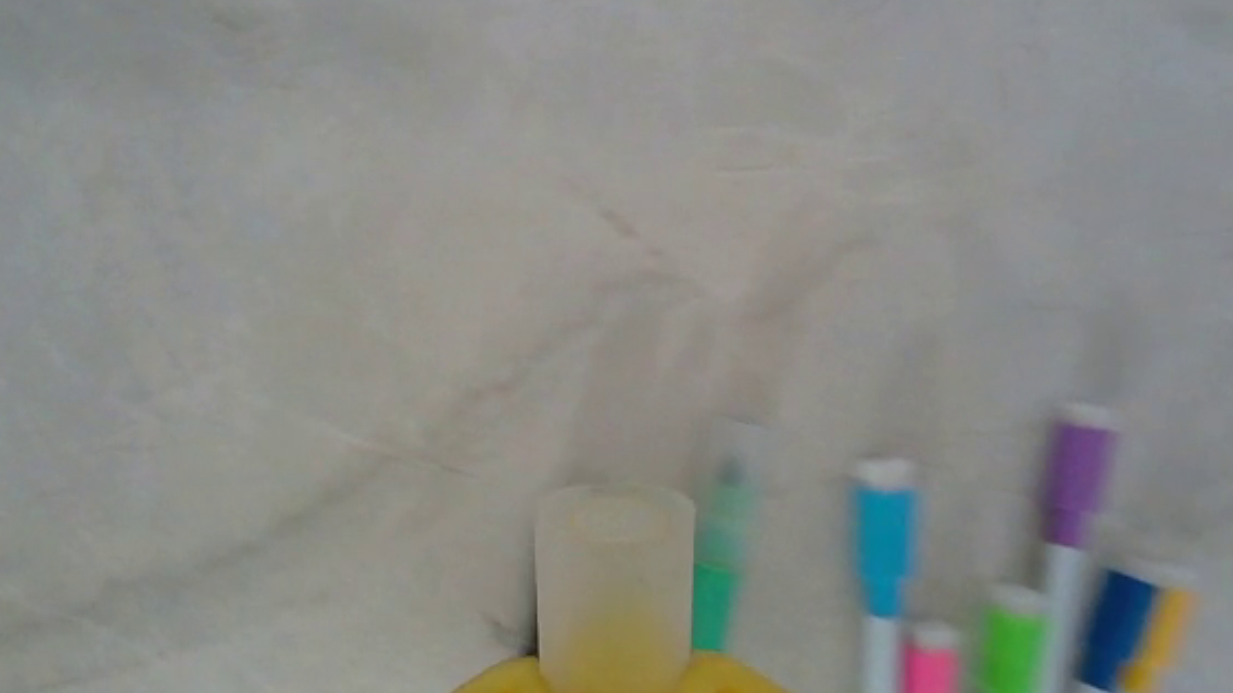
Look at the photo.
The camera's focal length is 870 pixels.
> In camera-relative terms, what left/right, up/down and forward/back movement carries the blue cap @ [1124, 599] to the position of the purple cap @ [1086, 434]? (in metres)
left: 0.018, up: 0.049 and back: 0.012
> Tell me if the pink cap @ [934, 643] is up or down from the purple cap @ [1086, 434] in this photo.
down
> Which side of the pink cap @ [934, 643] is the blue cap @ [1124, 599] on in the image, left or right?
right
> The camera is staying still. Which way should the green cap @ [1016, 606] move so it's centred from side to side in the photo?
left
> Relative to where the green cap @ [1016, 606] is in the frame, is the purple cap @ [1086, 434] up or down?
up
